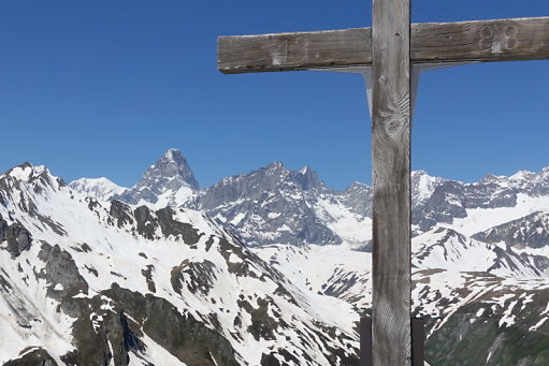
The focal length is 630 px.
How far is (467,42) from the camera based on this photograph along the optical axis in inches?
394

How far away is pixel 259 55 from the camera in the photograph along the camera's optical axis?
1030 cm

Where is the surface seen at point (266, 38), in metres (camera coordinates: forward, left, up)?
(10.27, 0.16, 2.35)

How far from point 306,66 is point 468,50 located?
237 centimetres

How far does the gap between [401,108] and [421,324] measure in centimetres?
314

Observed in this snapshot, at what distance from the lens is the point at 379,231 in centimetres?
952

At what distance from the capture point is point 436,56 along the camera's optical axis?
989 cm

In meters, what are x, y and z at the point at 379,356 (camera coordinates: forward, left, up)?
(9.40, -1.46, -2.50)

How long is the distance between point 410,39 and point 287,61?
1.86 metres

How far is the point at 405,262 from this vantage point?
942 centimetres

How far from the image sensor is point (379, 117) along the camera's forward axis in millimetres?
9816

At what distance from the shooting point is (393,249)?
30.8 feet

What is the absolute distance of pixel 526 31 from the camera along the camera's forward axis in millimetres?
10029

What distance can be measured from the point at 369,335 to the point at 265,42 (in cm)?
478

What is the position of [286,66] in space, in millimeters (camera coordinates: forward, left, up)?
(10214, -151, 1874)

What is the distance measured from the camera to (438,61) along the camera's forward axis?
993 cm
